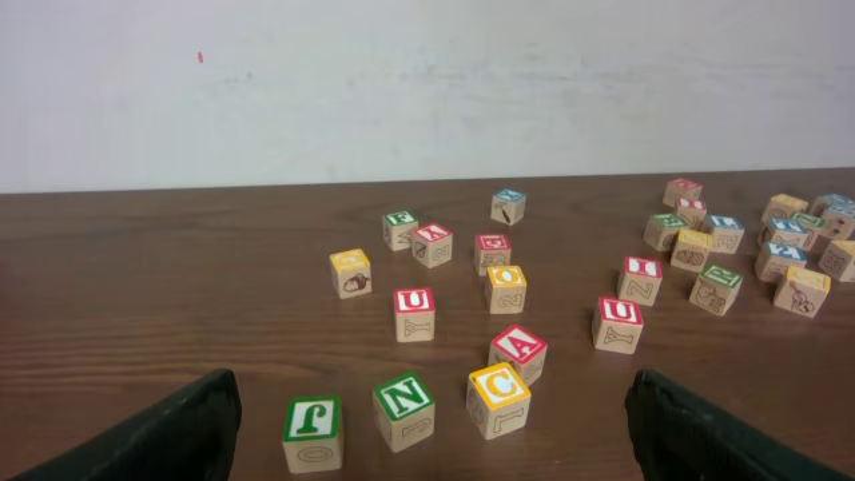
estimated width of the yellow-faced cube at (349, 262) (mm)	32
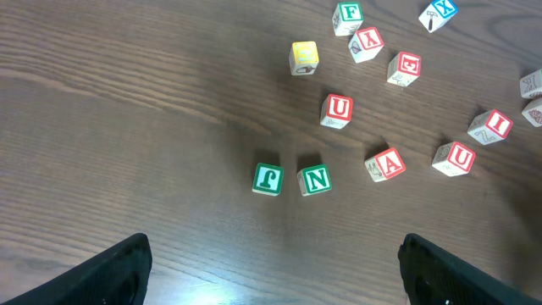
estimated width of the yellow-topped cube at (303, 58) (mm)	36
